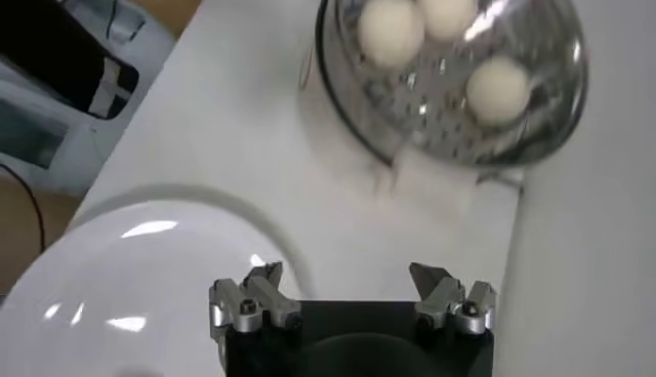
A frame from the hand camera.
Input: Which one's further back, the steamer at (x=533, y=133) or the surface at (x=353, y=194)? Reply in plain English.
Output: Of the steamer at (x=533, y=133) and the surface at (x=353, y=194), the more distant from the viewpoint is the surface at (x=353, y=194).
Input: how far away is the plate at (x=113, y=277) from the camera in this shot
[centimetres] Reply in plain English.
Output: From the lens, the plate at (x=113, y=277) is about 37.8 cm away.
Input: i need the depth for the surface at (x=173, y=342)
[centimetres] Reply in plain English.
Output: Measured from the camera, the surface at (x=173, y=342) is 39.0 cm away.
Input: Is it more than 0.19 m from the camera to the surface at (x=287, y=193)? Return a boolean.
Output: True
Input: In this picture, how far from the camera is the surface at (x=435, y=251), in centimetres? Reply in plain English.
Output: The camera sees the surface at (x=435, y=251) at a depth of 51.8 cm.
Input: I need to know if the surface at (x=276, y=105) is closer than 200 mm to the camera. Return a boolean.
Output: False
